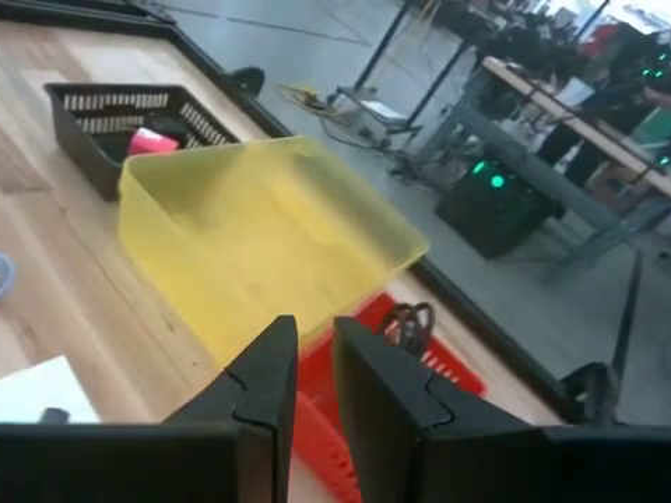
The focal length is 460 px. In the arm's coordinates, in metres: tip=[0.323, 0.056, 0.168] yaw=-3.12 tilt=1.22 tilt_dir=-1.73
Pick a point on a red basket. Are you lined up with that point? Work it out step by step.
Red basket: at (319, 442)
Going straight down, the gripper lands: below the image
Error right in the image ≈ 0.097 m
Error up in the image ≈ 0.054 m
Image right, in the arm's axes = (cos(yaw), sin(yaw)) = (cos(-3.12), sin(-3.12)) = (-1.000, -0.022)
Image up, in the arm's axes = (-sin(yaw), cos(yaw)) = (0.022, -1.000)
Move = error right × image right + error up × image up = 0.097 × (-1.000, -0.022) + 0.054 × (0.022, -1.000) = (-0.096, -0.056) m
Target = tip + move = (0.323, 0.056) + (-0.096, -0.056) = (0.227, 0.000) m
Distance to move = √((-0.096)² + (-0.056)²) = 0.111 m
Lined up (within 0.02 m)? 0.111 ≥ 0.02, so no
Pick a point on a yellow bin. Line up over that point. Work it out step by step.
Yellow bin: at (263, 236)
Going straight down, the gripper lands: below the image
Error right in the image ≈ 0.076 m
Error up in the image ≈ 0.277 m
Image right, in the arm's axes = (cos(yaw), sin(yaw)) = (cos(-3.12), sin(-3.12)) = (-1.000, -0.022)
Image up, in the arm's axes = (-sin(yaw), cos(yaw)) = (0.022, -1.000)
Move = error right × image right + error up × image up = 0.076 × (-1.000, -0.022) + 0.277 × (0.022, -1.000) = (-0.070, -0.279) m
Target = tip + move = (0.323, 0.056) + (-0.070, -0.279) = (0.253, -0.223) m
Distance to move = √((-0.070)² + (-0.279)²) = 0.288 m
Lined up to begin with (within 0.02 m)? 0.288 ≥ 0.02, so no
